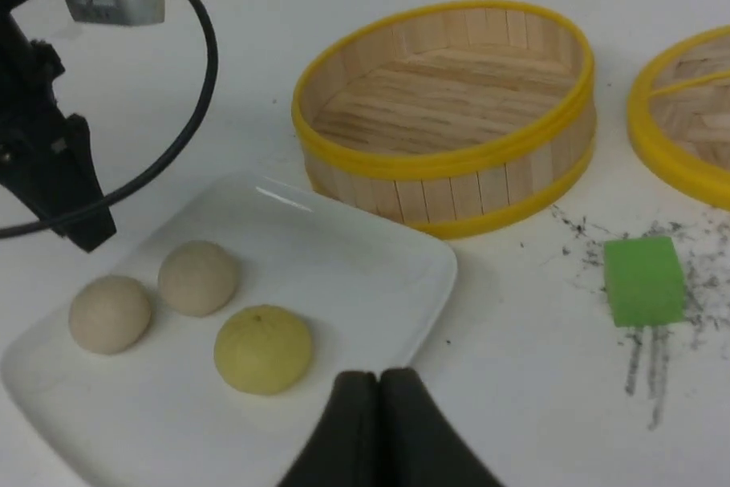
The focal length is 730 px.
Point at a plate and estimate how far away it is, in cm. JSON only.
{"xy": [180, 444], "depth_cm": 40.9}
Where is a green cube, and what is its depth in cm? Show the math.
Position in the image: (642, 265)
Edges: (640, 238), (649, 325)
Apparent size = sqrt((649 - 640)^2 + (325 - 238)^2) = 87 px
Physical size ≈ 4.8 cm
Depth = focal length * physical size / apparent size = 730 * 4.8 / 87 = 40.3 cm
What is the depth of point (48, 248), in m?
0.593
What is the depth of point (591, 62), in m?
0.500
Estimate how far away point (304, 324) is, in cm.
43.2
